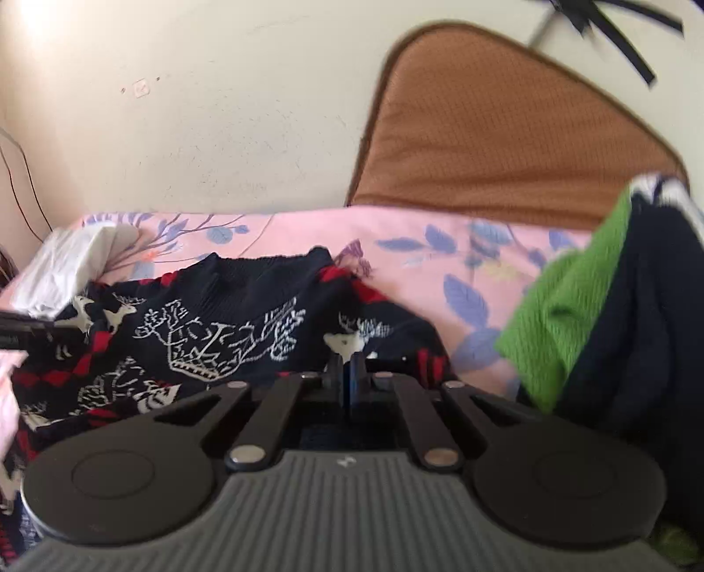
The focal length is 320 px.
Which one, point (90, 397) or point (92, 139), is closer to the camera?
point (90, 397)

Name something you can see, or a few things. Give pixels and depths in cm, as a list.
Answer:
- brown cushion (506, 141): 22.2 cm

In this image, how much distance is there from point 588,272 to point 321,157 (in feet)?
0.782

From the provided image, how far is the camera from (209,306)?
239mm

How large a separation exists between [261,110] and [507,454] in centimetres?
30.7

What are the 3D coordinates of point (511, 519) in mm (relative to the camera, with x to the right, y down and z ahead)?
(26, 37, 36)

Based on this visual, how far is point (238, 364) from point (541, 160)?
279 millimetres

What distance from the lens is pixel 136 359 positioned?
210 millimetres

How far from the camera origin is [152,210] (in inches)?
16.62

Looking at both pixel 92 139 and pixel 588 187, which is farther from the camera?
pixel 92 139

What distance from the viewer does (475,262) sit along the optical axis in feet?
0.792

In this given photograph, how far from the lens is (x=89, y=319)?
9.21 inches

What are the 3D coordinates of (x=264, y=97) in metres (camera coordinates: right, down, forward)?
(-0.072, -0.171, 0.251)

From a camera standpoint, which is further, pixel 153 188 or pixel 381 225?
pixel 153 188

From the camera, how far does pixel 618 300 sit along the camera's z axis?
0.092 metres

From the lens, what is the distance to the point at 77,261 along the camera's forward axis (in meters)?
0.327

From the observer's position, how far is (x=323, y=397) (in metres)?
0.091

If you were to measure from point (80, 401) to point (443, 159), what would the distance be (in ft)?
1.152
